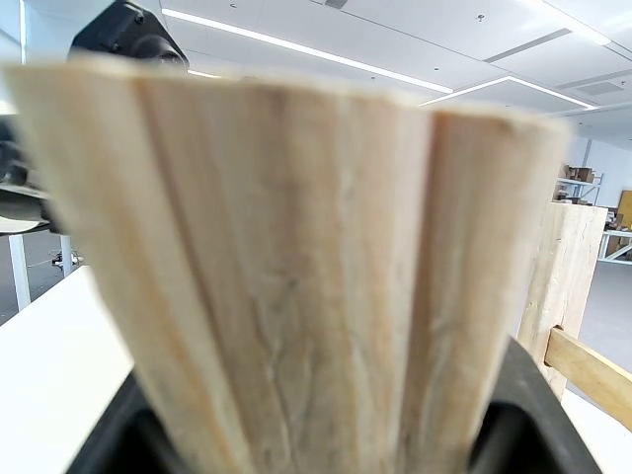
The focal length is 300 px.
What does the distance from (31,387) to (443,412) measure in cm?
44.9

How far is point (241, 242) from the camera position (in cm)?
4.3

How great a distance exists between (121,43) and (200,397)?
9.77 inches

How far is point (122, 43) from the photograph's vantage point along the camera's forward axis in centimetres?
19.9

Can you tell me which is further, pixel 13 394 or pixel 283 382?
pixel 13 394

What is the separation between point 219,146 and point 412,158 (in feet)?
0.09

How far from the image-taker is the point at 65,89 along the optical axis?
0.119ft

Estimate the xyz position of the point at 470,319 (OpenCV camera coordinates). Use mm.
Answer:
(23, 11, 49)

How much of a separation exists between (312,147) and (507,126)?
26 mm

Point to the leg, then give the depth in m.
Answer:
(297, 276), 0.045 m

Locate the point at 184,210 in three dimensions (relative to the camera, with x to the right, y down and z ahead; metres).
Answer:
(-0.020, -0.006, 0.042)

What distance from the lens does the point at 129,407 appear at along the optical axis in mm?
51

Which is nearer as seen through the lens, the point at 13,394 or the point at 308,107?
the point at 308,107

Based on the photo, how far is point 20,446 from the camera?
0.25m

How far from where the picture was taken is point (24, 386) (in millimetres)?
321

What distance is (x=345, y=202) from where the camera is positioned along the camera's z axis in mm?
42

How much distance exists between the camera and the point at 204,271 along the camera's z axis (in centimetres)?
4.4

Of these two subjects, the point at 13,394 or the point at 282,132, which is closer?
the point at 282,132
